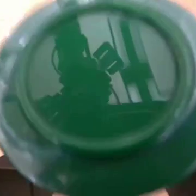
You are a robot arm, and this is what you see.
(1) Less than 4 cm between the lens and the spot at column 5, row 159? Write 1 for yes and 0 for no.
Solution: 0
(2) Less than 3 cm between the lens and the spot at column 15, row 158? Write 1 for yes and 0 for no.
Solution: 0
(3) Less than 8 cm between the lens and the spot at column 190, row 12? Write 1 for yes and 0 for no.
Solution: 0
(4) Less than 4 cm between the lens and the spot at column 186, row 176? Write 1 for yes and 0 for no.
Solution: 0
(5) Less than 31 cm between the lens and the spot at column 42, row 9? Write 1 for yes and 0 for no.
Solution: 1
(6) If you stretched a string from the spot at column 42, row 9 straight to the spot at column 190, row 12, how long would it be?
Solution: Roughly 6.0 in in a straight line.
